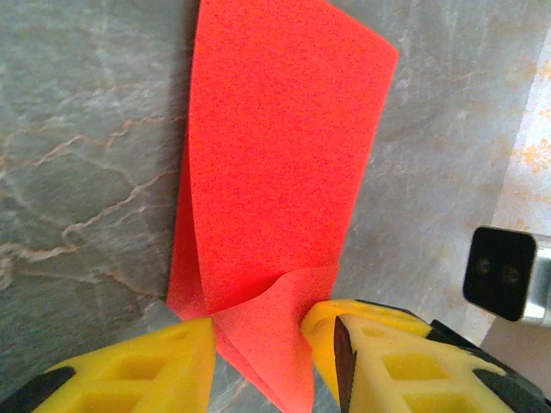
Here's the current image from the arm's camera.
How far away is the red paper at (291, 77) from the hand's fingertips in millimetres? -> about 81 mm
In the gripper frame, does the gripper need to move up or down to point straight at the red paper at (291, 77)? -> up
